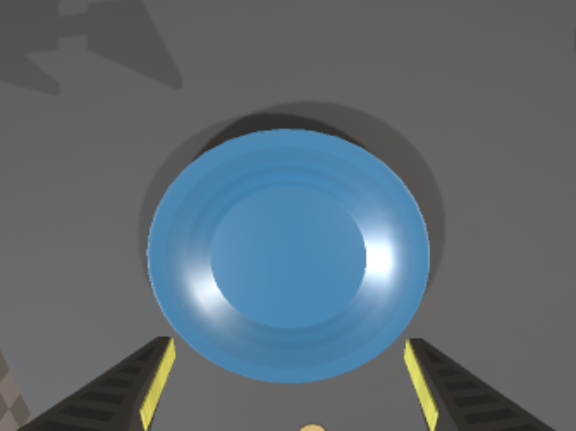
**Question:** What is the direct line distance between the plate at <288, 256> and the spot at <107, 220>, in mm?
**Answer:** ~140 millimeters

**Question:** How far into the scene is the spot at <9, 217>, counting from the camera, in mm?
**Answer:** ~327 millimeters

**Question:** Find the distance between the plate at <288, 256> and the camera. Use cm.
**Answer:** ~32.7 centimeters

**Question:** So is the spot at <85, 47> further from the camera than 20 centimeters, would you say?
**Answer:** Yes

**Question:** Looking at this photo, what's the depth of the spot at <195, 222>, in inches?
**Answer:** ~12.3 inches

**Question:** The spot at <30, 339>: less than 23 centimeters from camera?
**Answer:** No

